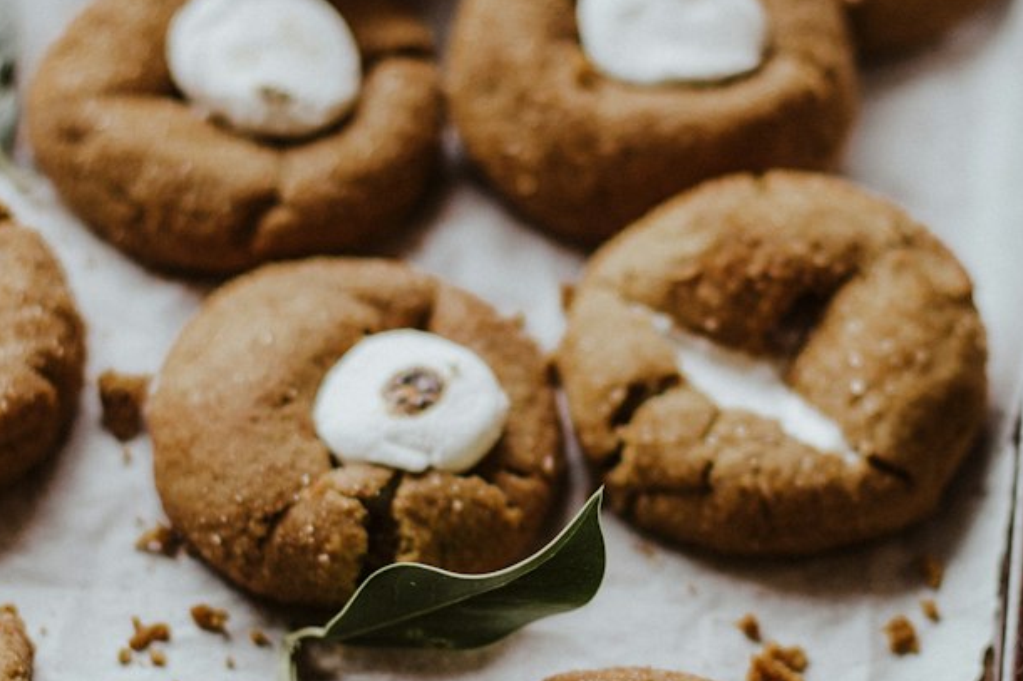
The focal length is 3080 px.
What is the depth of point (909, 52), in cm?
56.3
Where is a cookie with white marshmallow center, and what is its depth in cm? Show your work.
Pixel: (236, 112)
Opposite edges: (25, 112), (442, 112)
Size in pixels = 442 - 25 = 417 px
Actual size ≈ 7.0 cm
Depth = focal length * actual size / size in pixels = 3080 * 7.0 / 417 = 51.7 cm
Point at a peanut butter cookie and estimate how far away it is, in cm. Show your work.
Pixel: (776, 368)
Opposite edges: (560, 368), (981, 363)
Size in pixels = sqrt((981 - 560)^2 + (368 - 363)^2) = 421 px
Actual size ≈ 6.7 cm
Depth = focal length * actual size / size in pixels = 3080 * 6.7 / 421 = 49.0 cm
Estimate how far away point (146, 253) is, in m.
0.513
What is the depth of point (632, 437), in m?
0.487
